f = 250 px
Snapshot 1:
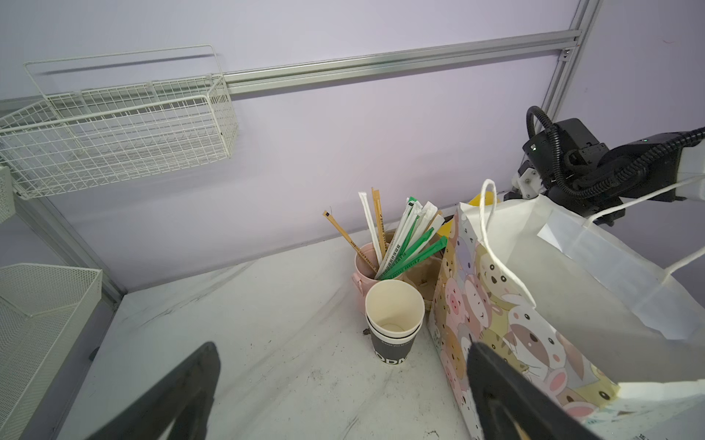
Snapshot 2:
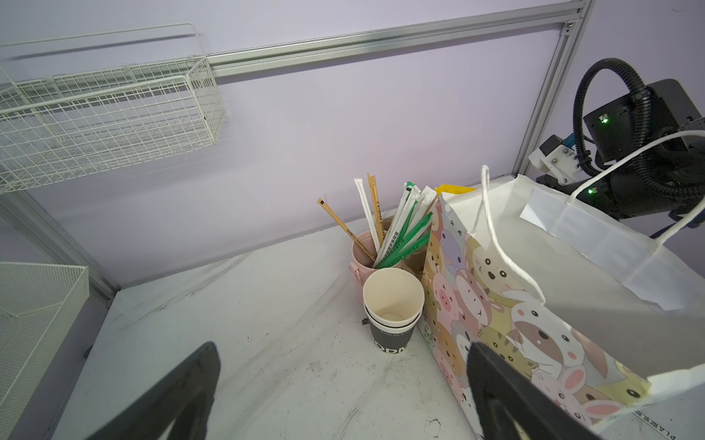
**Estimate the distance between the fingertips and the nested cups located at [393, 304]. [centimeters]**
approximately 34.0cm

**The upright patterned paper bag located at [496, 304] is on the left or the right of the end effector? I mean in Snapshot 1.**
right

